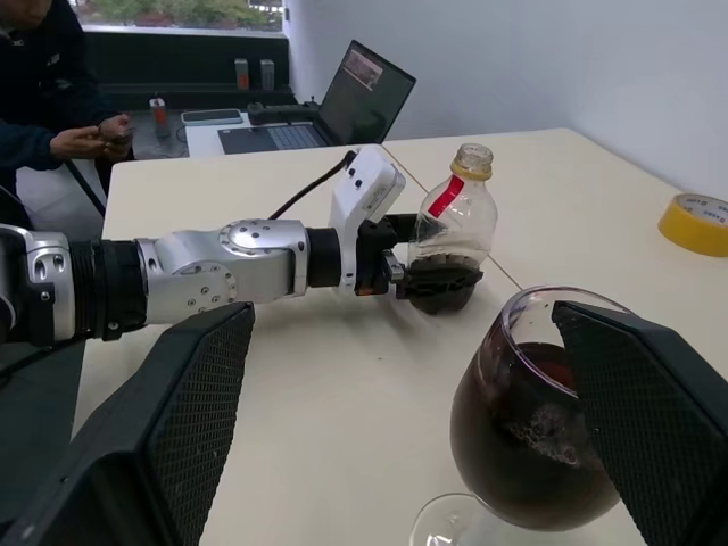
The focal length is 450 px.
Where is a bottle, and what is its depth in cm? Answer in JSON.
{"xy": [458, 213], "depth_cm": 35.4}
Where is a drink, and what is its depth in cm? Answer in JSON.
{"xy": [524, 454], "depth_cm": 16.2}
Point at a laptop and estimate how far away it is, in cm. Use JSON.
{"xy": [367, 93], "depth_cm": 92.3}
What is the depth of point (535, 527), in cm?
18.3
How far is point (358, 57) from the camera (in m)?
0.951
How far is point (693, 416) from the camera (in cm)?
6.2
